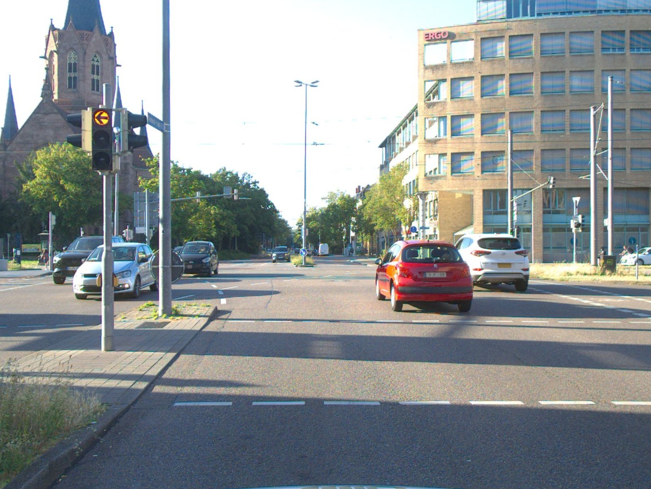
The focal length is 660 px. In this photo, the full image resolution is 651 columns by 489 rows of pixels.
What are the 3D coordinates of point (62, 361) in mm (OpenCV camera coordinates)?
(-3373, 1422, 8427)

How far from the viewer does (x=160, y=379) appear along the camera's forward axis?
7.30 m

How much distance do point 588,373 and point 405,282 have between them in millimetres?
5809

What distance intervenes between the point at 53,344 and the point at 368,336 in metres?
4.83

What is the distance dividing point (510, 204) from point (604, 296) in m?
42.6

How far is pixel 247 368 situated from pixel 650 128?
64.3 metres

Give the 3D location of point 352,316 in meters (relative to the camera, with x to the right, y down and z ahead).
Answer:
(0.54, 1.36, 13.19)

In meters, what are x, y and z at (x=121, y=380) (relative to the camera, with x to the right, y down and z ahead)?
(-2.25, 1.43, 7.25)

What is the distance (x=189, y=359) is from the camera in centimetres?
857

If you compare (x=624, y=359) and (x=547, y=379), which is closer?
(x=547, y=379)

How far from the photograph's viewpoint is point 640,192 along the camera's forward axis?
6296cm

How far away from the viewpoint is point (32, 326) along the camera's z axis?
40.2 ft

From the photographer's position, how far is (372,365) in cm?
810

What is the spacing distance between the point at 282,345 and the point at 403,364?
212 centimetres

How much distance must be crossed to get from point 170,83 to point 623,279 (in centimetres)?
1860

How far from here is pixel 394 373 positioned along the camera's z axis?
7.66m

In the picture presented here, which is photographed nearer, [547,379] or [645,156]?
[547,379]

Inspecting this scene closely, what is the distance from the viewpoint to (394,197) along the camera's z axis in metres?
77.9

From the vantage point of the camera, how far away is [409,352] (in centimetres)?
903

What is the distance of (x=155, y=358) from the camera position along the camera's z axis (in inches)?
332

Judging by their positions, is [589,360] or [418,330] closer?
[589,360]

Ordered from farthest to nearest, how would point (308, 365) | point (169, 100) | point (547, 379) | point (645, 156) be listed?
point (645, 156)
point (169, 100)
point (308, 365)
point (547, 379)

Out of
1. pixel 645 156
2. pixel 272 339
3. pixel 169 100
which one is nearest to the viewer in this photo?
pixel 272 339
